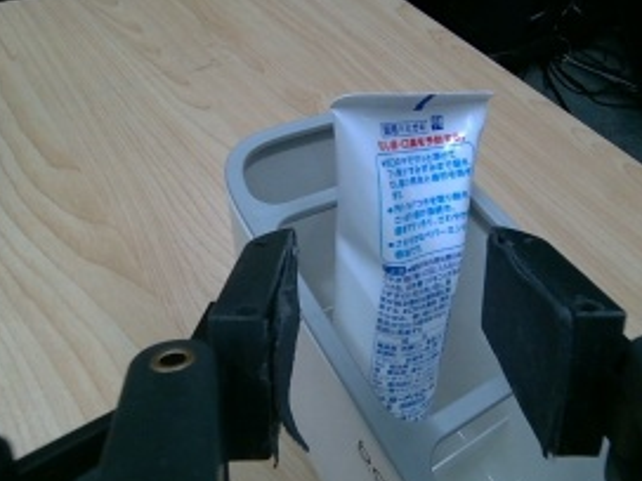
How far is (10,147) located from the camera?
33.0cm

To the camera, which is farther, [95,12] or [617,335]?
[95,12]

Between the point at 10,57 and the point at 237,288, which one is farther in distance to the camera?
the point at 10,57

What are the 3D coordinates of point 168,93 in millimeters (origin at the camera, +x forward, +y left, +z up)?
(377, 110, 107)

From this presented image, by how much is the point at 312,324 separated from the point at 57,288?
187 mm

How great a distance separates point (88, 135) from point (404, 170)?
273mm

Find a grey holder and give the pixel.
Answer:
(258,201)

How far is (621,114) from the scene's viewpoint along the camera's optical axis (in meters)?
1.60

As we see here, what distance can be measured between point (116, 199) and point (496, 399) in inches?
10.00

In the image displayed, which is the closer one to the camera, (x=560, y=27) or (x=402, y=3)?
(x=402, y=3)

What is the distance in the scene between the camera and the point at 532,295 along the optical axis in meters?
0.08

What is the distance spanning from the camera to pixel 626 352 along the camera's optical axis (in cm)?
6.7

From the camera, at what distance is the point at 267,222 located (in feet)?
0.52

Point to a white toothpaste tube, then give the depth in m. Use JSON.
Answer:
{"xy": [414, 220], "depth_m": 0.143}

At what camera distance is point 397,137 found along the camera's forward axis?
13.3 cm

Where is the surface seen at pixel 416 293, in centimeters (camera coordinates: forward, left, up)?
(15.2, -2.9, -1.6)

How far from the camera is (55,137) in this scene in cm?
33.9

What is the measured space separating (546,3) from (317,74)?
1.50m

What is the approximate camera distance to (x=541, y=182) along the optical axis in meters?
0.35
